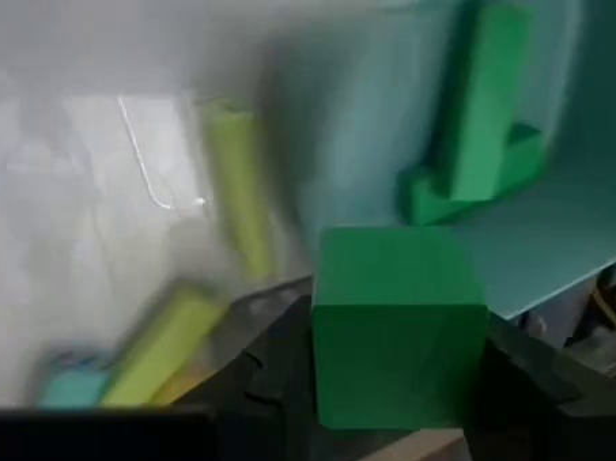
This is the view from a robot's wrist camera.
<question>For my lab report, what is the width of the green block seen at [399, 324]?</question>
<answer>Roughly 1.2 in.</answer>
